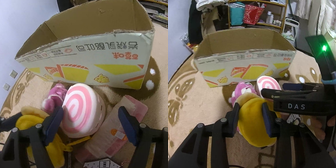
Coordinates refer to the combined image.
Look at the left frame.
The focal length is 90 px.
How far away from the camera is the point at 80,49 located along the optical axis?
85 mm

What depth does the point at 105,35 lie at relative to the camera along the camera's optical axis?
6.1cm

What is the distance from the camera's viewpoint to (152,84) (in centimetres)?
12.7

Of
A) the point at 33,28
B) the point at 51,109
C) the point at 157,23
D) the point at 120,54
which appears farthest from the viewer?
the point at 33,28

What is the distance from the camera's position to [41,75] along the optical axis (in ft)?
0.678

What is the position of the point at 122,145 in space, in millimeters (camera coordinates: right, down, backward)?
(56, 92, -102)

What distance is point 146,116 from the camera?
0.362ft

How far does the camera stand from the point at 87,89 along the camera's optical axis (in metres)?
0.121

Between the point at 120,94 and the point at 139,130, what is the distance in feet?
0.288

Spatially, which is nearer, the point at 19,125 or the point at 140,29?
the point at 19,125

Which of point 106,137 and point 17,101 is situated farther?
point 17,101

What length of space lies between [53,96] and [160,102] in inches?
7.02

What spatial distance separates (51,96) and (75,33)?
7.30 inches

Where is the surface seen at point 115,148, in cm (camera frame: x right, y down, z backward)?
(4.3, 9.4, -10.0)

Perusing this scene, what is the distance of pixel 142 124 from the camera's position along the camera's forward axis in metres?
0.070

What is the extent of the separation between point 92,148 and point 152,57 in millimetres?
211

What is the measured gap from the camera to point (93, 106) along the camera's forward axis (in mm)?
108

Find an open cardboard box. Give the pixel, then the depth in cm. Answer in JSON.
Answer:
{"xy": [91, 55], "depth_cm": 9.0}
